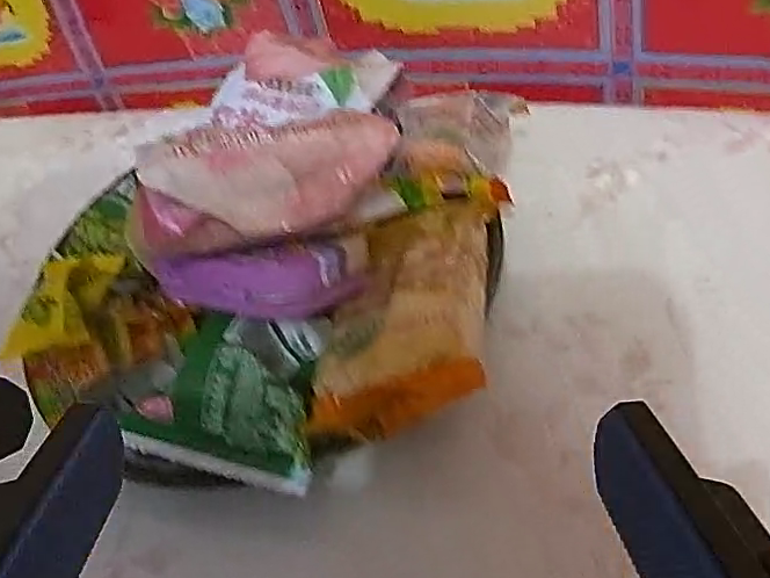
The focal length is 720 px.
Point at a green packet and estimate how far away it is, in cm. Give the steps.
Pixel: (222, 411)
Endpoints: (209, 471), (232, 317)
Size in pixels = √((232 − 209)² + (471 − 317)²) = 156 px
Real size ≈ 4.2 cm
Distance = focal length × real size ÷ size in pixels = 720 × 4.2 ÷ 156 = 19.4 cm
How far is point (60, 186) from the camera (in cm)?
33.9
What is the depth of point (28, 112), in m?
0.44
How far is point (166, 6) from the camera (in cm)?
35.2
